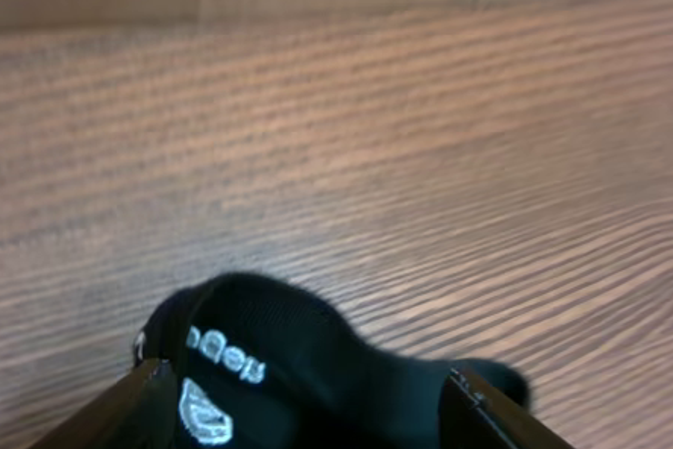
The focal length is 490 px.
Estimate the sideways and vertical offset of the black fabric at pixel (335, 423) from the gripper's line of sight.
0.8 centimetres to the right and 4.6 centimetres down

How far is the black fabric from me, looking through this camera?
14.3 centimetres

